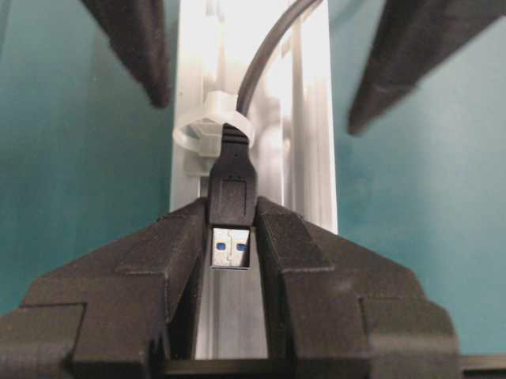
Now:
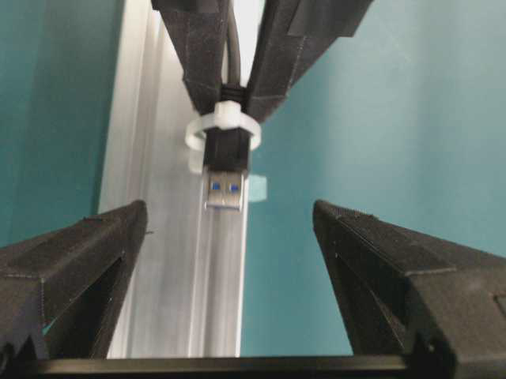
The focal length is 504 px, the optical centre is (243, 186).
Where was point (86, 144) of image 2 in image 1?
out of view
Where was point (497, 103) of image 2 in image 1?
out of view
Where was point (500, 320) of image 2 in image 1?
on the gripper
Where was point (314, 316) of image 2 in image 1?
out of view
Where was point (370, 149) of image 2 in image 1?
out of view
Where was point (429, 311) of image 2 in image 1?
on the gripper
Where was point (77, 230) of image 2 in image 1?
on the gripper
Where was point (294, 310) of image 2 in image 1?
out of view
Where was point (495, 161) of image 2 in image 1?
out of view
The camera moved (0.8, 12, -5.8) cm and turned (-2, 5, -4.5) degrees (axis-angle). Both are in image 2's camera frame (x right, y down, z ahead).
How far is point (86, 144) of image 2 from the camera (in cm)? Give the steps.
Match in image 1: out of view, so can't triangulate
Depth by eye ≈ 23.4 cm
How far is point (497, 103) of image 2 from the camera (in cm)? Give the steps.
Match in image 1: out of view, so can't triangulate
Depth by eye ≈ 25.3 cm
